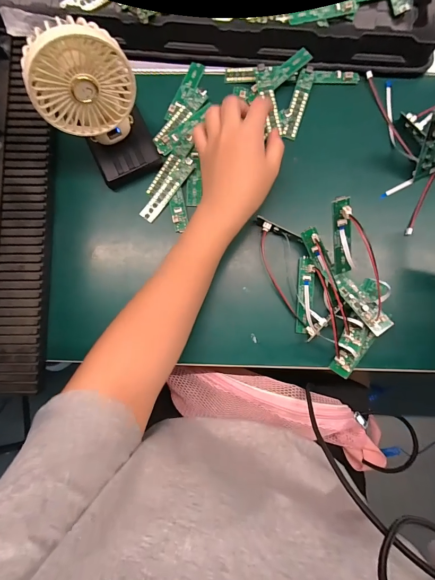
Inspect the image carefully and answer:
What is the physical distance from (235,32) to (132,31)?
0.394 ft

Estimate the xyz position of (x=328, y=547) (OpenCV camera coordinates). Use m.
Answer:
(0.080, 0.187, 0.224)

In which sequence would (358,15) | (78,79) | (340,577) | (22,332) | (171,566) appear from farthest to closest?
(358,15)
(22,332)
(78,79)
(340,577)
(171,566)

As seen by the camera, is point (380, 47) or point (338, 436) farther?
point (338, 436)

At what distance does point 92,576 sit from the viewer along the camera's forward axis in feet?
0.529

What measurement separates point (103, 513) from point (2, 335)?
227 millimetres

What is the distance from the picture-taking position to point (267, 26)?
1.129 ft

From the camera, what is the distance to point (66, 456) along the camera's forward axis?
20.7 cm

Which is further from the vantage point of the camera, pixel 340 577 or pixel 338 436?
pixel 338 436

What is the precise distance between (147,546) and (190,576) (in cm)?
3.0

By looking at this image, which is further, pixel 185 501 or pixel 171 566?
pixel 185 501

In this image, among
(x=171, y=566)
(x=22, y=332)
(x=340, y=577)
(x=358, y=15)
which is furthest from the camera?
(x=358, y=15)

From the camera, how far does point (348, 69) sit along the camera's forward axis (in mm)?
361

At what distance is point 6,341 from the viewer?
0.329 meters

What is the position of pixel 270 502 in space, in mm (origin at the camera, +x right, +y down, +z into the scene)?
(42, 169, 246)

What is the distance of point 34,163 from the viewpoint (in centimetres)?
34.1

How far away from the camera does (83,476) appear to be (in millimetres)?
205

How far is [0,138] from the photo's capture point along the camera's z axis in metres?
0.342

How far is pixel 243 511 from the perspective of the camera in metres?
0.227

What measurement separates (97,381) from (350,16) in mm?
488

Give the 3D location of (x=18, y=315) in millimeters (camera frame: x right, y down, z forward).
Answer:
(-212, 27, 330)

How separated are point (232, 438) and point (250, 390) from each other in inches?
2.27

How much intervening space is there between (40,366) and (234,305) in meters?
0.219
